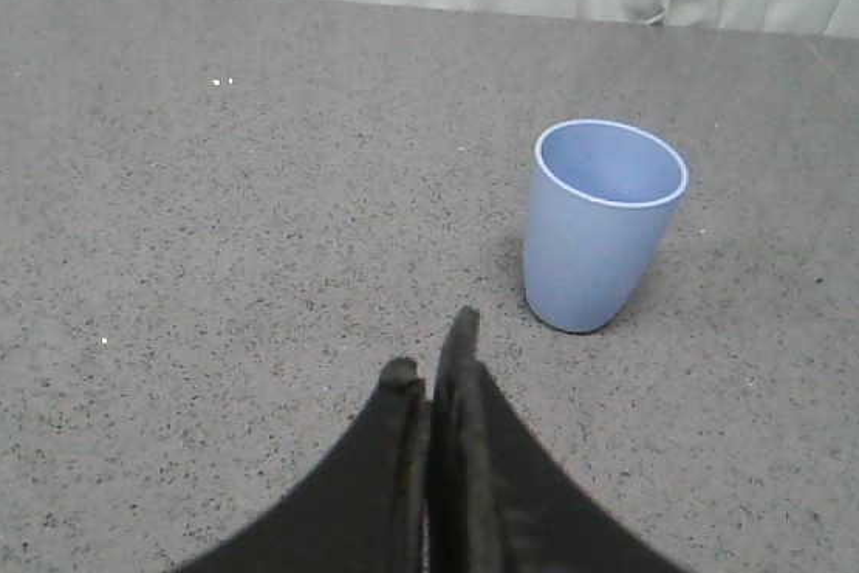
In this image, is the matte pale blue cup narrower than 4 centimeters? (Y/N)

N

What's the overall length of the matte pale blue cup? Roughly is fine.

approx. 12 centimeters

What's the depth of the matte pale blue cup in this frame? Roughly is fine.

approx. 44 centimeters

